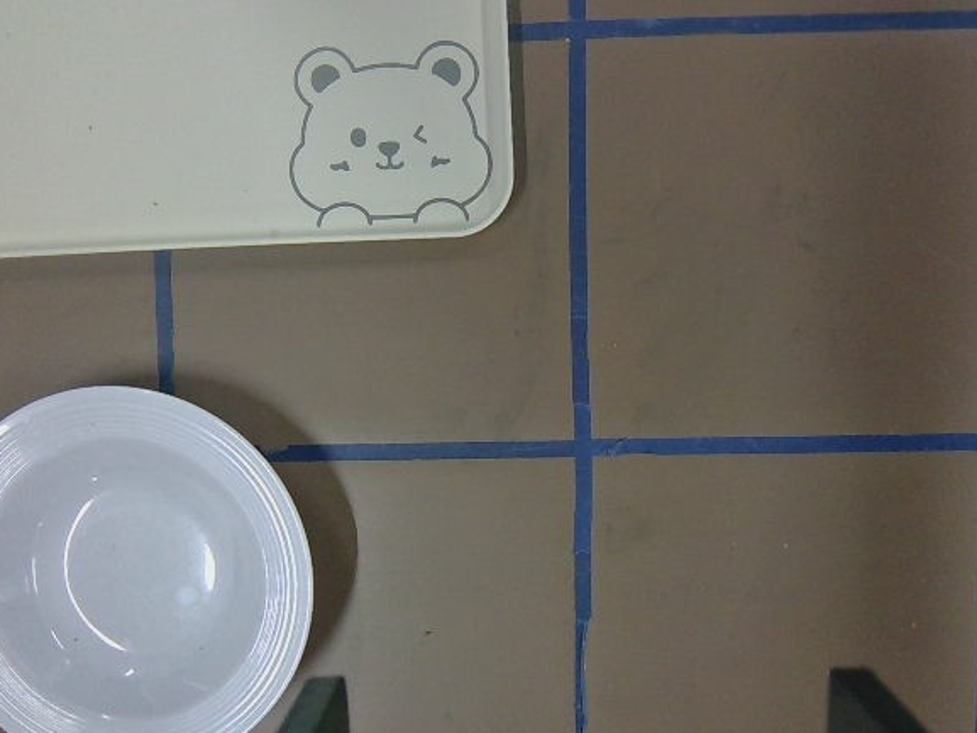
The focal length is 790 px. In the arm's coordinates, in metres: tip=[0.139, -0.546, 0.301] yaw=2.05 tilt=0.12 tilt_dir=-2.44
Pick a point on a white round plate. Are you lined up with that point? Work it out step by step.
White round plate: at (146, 559)
Where the gripper would land: (561, 504)
Gap right in the image ≈ -0.247 m
Gap up in the image ≈ -0.029 m
Image right, in the arm's axes = (cos(yaw), sin(yaw)) = (cos(2.05), sin(2.05)) = (-0.461, 0.887)
Image up, in the arm's axes = (-sin(yaw), cos(yaw)) = (-0.887, -0.461)
Move = gap right · image right + gap up · image up = -0.247 · (-0.461, 0.887) + (-0.029) · (-0.887, -0.461) = (0.140, -0.206) m
Goal = tip + move = (0.139, -0.546) + (0.140, -0.206) = (0.279, -0.752) m
Length of the move = √(0.140² + (-0.206)²) = 0.249 m
Lined up (within 0.02 m)? 0.249 ≥ 0.02, so no
